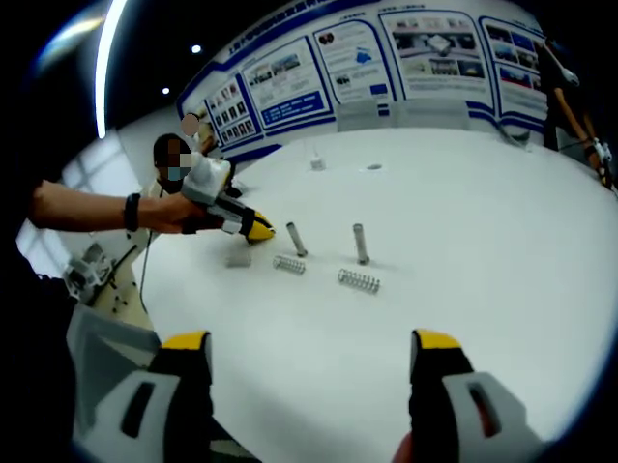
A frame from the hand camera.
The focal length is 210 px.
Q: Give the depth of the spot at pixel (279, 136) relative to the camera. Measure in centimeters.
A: around 266.6 cm
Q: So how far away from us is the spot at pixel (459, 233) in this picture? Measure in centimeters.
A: around 23.8 cm
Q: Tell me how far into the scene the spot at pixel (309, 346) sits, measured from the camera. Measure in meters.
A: around 0.187 m
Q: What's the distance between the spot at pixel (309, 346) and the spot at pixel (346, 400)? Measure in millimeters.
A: around 72 mm
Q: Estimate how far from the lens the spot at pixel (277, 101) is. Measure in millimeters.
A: around 2275 mm
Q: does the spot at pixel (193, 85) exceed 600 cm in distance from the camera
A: no
